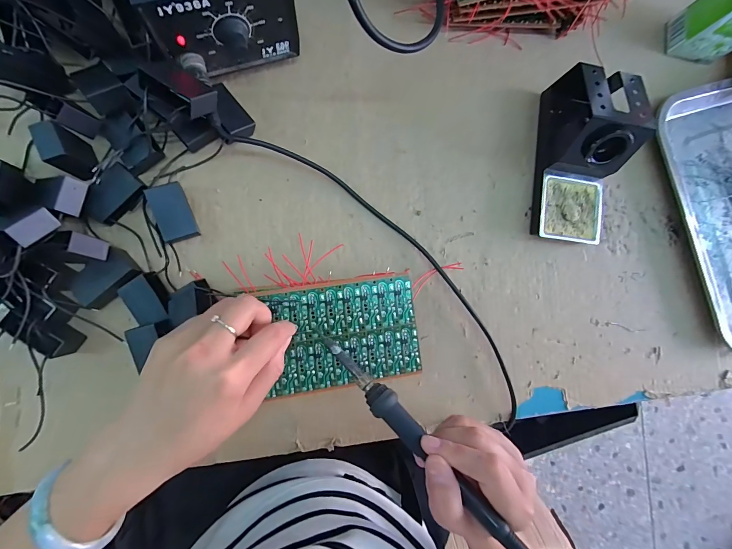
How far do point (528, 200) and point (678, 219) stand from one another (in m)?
0.18

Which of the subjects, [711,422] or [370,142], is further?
[711,422]

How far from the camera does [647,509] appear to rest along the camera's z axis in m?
1.22

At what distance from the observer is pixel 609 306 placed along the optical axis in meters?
0.37

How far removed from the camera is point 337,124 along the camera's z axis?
339mm

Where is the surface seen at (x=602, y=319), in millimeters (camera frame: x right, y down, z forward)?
(263, 50, 371)

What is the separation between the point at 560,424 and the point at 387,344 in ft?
3.54

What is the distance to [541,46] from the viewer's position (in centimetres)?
37.1

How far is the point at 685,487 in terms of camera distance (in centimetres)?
124.2

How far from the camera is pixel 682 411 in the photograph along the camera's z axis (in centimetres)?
123.9

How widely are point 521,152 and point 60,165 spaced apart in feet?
1.40

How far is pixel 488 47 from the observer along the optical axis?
365mm

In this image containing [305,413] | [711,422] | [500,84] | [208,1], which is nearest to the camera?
[208,1]

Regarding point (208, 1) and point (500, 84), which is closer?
point (208, 1)

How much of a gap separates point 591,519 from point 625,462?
0.771ft

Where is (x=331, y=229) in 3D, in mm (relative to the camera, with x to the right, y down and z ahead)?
(-34, -44, 331)

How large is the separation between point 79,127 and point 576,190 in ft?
1.53

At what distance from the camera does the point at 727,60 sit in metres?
0.40

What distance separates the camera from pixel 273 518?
334mm

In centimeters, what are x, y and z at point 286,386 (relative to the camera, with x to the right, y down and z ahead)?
(-7.0, 9.8, 29.3)

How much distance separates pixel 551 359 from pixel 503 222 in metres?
0.16

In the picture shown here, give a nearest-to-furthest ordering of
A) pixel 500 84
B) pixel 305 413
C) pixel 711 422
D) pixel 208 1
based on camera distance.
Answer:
pixel 208 1
pixel 305 413
pixel 500 84
pixel 711 422
